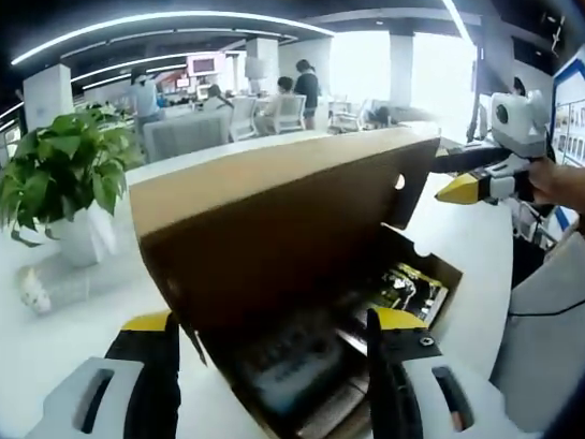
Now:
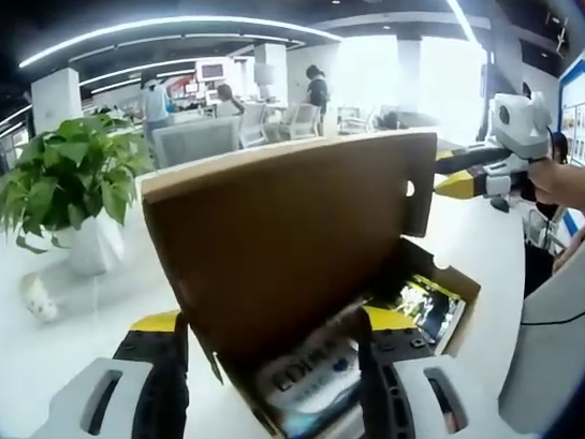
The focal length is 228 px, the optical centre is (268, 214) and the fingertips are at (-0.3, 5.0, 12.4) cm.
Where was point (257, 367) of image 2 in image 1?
[238, 347]
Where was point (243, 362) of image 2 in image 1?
[224, 342]
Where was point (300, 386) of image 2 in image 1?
[280, 367]
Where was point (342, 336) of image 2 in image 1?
[323, 319]
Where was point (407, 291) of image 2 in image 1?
[388, 277]
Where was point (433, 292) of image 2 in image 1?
[415, 279]
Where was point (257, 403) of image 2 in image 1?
[237, 380]
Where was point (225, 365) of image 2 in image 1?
[208, 346]
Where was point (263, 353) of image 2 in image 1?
[245, 334]
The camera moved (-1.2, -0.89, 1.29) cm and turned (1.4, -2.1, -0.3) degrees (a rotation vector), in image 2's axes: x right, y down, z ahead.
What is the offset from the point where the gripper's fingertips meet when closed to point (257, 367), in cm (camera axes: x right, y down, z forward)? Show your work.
Match in image 1: (238, 347)
Lens distortion: too large to triangulate
Depth by eye ~ 18.6 cm
Right of the camera ~ -1.2 cm
Down from the camera ~ 15.0 cm
Offset = (right, down, depth) - fingertips = (-1.2, 15.0, 18.6) - (-0.3, 5.0, 12.4) = (-0.9, 10.0, 6.2) cm
If I closed now, would that point be between the fingertips? no
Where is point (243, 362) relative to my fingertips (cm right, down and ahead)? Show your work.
Match in image 1: (224, 342)
Lens distortion: too large to triangulate
Depth by eye ~ 18.8 cm
Right of the camera ~ -2.5 cm
Down from the camera ~ 14.5 cm
Offset = (right, down, depth) - fingertips = (-2.5, 14.5, 18.8) - (-0.3, 5.0, 12.4) = (-2.2, 9.5, 6.4) cm
If I closed now, would that point be between the fingertips? no
